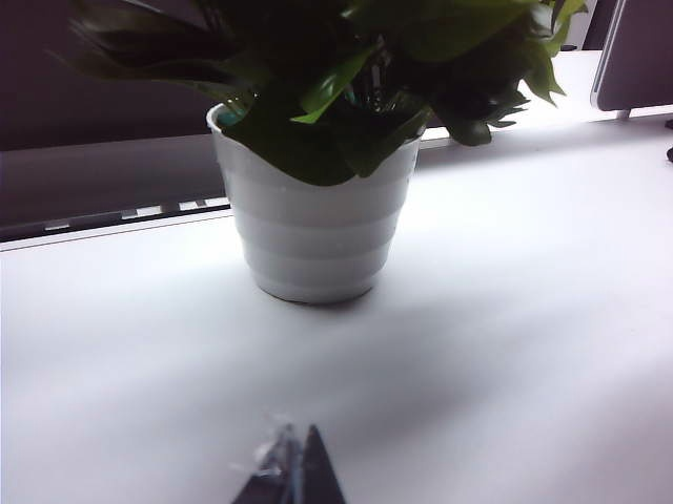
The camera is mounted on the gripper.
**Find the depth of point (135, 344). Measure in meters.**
I'd estimate 0.333 m.

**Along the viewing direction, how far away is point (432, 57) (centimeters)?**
Somewhere near 19.9 cm.

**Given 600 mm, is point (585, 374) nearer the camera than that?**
yep

